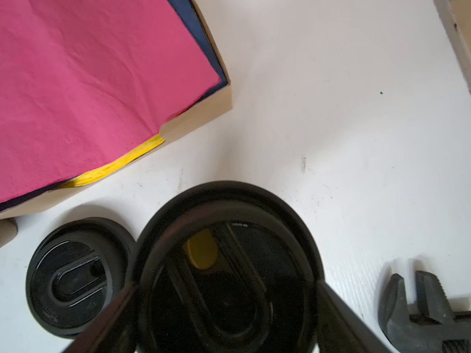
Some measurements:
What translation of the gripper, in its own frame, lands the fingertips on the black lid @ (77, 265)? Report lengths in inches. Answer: Move 4.8 in left, 2.6 in down and 2.9 in forward.
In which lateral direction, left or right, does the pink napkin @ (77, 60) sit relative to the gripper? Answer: left
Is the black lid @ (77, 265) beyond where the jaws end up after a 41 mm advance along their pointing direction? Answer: yes
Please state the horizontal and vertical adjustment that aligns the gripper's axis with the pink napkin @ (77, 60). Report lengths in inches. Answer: Move 4.3 in left and 3.1 in up.
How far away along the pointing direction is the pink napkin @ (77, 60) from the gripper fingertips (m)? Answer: 0.120 m more.
